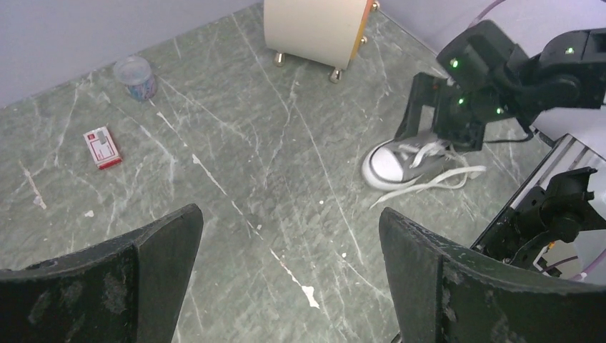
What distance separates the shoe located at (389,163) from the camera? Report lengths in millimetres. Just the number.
541
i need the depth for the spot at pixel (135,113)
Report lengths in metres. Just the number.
0.560
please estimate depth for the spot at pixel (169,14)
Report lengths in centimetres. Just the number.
61.7
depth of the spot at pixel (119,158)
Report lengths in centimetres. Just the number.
50.5
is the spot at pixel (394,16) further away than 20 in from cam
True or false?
true
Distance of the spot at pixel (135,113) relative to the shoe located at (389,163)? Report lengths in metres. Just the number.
0.468
